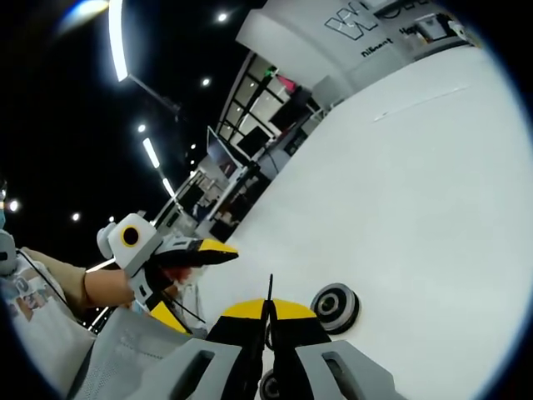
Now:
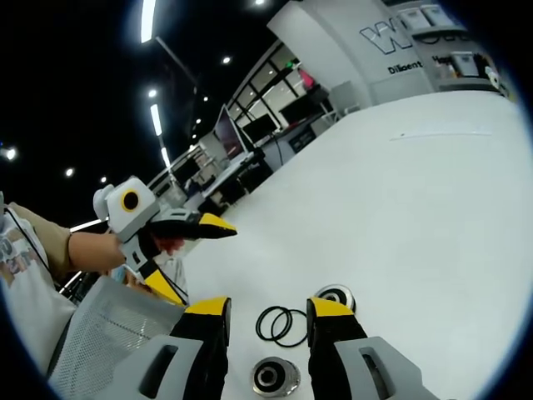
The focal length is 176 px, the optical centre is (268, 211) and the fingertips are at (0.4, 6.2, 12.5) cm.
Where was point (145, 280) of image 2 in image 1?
[151, 312]
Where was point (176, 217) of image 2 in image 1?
[178, 247]
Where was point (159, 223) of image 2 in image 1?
[163, 255]
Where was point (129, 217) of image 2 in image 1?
[132, 252]
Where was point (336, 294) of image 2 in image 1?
[335, 294]
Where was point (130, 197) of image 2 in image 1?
[129, 232]
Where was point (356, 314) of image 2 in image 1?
[359, 315]
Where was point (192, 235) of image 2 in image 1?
[196, 262]
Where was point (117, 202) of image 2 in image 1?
[117, 239]
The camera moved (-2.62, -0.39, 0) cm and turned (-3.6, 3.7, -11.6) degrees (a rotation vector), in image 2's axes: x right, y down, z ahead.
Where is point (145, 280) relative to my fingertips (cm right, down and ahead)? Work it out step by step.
In image 1: (151, 312)
Lens distortion: too large to triangulate
Depth ≈ 14.6 cm
Right of the camera ≈ -13.3 cm
Down from the camera ≈ 7.4 cm
From the fingertips = (right, down, depth) − fingertips = (-13.3, 7.4, 14.6) − (0.4, 6.2, 12.5) = (-13.7, 1.2, 2.1) cm
Between the fingers? no
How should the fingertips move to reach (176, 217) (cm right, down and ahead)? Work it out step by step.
In image 1: (178, 247)
Lens distortion: too large to triangulate
Depth ≈ 20.5 cm
Right of the camera ≈ -11.7 cm
Down from the camera ≈ 0.8 cm
From the fingertips = (right, down, depth) − fingertips = (-11.7, 0.8, 20.5) − (0.4, 6.2, 12.5) = (-12.1, -5.4, 8.0) cm
Between the fingers? no
